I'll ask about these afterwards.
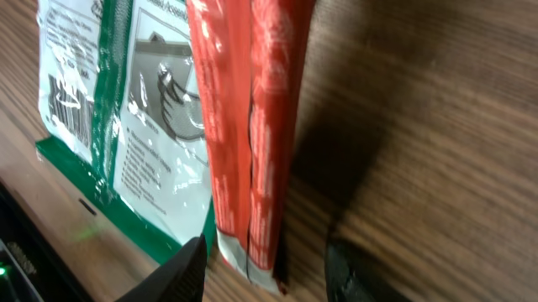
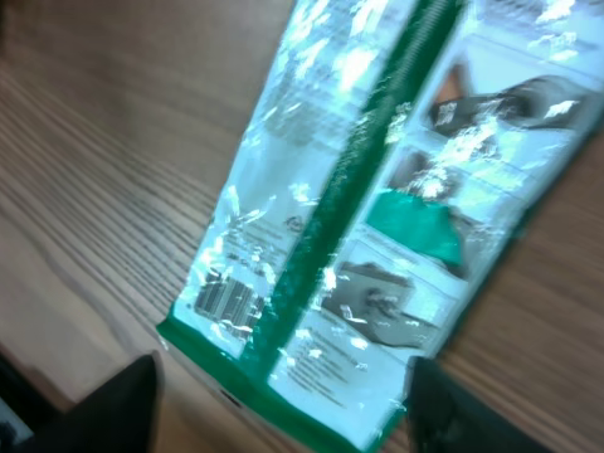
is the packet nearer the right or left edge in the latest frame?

Right.

